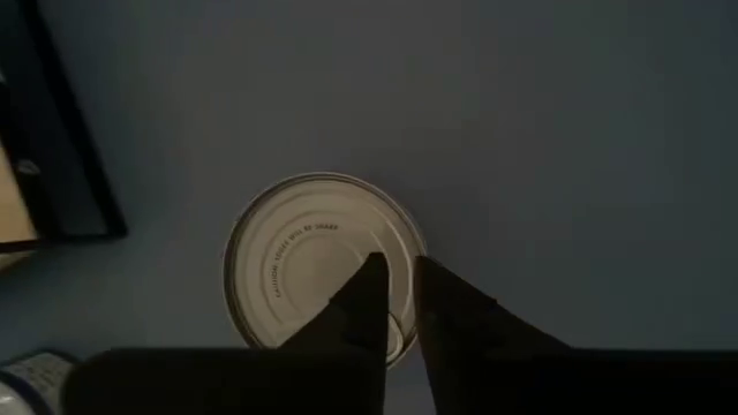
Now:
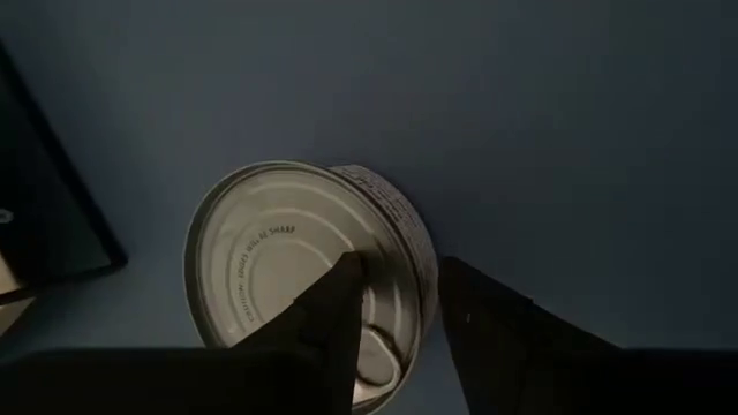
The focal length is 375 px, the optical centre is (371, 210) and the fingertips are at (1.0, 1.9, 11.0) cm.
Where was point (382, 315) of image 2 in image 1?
[397, 304]
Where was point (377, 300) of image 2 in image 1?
[395, 293]
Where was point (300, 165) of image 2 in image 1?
[343, 176]
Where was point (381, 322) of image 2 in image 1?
[394, 309]
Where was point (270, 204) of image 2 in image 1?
[309, 206]
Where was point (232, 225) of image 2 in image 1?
[272, 222]
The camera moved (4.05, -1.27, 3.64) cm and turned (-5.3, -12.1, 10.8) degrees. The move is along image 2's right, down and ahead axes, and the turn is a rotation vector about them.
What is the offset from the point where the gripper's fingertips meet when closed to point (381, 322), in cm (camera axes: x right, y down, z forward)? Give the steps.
Match in image 1: (394, 309)
Lens distortion: small
Without the rotation = (394, 309) rotated by (5.3, 12.1, -10.8) degrees = (490, 262)
Parallax in x = 490 - 381 = 109 px
Pixels from centre = 490 - 371 = 119 px
Depth = (focal length × move right - pixels from centre × move ahead) / parallax = (375 × 4.05 - 119 × 3.64) / 109 = (1518.75 - 433.16) / 109 = 1085.59 / 109 = 10.0 cm
Right of the camera = (x - centre x) × depth / focal length = (381 - 371) × 10.0 / 375 = 0.3 cm
Down from the camera = (y - centre y) × depth / focal length = (322 - 210) × 10.0 / 375 = 3.0 cm
From the fingertips = (right, down, depth) - fingertips = (0.3, 3.0, 10.0) - (1.0, 1.9, 11.0) = (-0.7, 1.1, -1.0) cm
Would the fingertips close on that exact spot? yes
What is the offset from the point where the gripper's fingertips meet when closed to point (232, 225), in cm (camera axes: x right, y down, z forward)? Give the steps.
Match in image 1: (272, 222)
Lens distortion: small
Without the rotation = (272, 222) rotated by (5.3, 12.1, -10.8) degrees = (354, 198)
Parallax in x = 354 - 232 = 122 px
Pixels from centre = 354 - 371 = -17 px
Depth = (focal length × move right - pixels from centre × move ahead) / parallax = (375 × 4.05 - (-17) × 3.64) / 122 = (1518.75 - (-61.88)) / 122 = 1580.63 / 122 = 13.0 cm
Right of the camera = (x - centre x) × depth / focal length = (232 - 371) × 13.0 / 375 = -4.8 cm
Down from the camera = (y - centre y) × depth / focal length = (225 - 210) × 13.0 / 375 = 0.5 cm
From the fingertips = (right, down, depth) - fingertips = (-4.8, 0.5, 13.0) - (1.0, 1.9, 11.0) = (-5.8, -1.4, 2.0) cm
Would the fingertips close on that exact spot? no
